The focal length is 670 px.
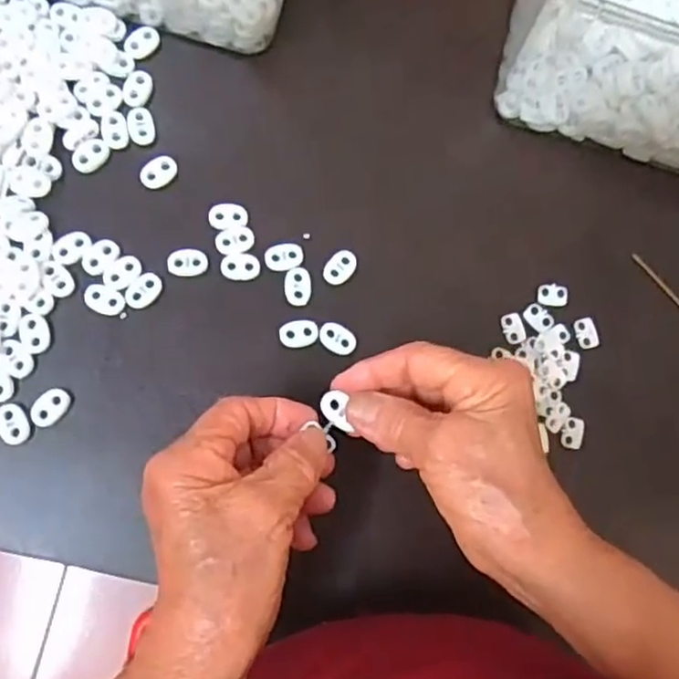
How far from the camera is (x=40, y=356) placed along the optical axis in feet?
1.24

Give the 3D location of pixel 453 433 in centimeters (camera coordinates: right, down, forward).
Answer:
(4.7, 3.9, 27.5)

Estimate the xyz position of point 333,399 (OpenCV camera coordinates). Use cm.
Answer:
(-0.3, 2.9, 32.0)

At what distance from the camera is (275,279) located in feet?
1.31

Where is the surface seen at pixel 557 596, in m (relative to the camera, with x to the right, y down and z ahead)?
(0.083, 0.098, 0.256)

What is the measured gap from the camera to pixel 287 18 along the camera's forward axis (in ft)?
1.39

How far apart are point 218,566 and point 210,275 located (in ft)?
0.63

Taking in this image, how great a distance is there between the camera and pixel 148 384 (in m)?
0.39

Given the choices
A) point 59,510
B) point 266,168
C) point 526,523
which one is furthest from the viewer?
point 266,168

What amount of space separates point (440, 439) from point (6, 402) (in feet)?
0.80

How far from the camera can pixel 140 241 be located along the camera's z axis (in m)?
0.39

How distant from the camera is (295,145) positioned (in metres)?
0.41

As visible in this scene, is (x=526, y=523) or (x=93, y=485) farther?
(x=93, y=485)

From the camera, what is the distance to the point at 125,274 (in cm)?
38.8

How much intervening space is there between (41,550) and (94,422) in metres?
0.07

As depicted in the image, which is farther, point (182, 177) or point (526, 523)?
point (182, 177)

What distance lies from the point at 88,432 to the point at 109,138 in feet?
0.57

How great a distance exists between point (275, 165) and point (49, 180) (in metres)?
0.13

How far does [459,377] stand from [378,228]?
15.4 cm

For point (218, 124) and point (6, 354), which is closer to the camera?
point (6, 354)

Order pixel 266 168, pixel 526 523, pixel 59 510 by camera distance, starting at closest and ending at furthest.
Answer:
1. pixel 526 523
2. pixel 59 510
3. pixel 266 168

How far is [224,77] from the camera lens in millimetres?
414

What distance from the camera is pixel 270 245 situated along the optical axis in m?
0.40
